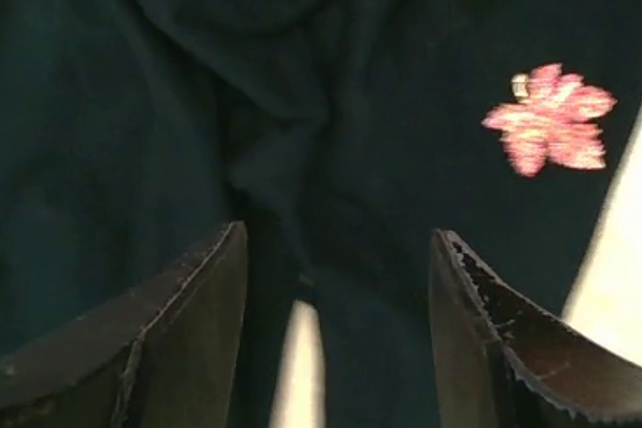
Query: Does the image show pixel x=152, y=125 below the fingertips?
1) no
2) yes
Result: 1
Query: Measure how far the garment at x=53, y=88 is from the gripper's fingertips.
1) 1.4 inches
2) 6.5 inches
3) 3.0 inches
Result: 2
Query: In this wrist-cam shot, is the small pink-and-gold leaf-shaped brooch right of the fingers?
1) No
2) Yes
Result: 2
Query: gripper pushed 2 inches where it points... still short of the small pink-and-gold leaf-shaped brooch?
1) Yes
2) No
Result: 1
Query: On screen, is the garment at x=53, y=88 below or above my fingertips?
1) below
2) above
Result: 2
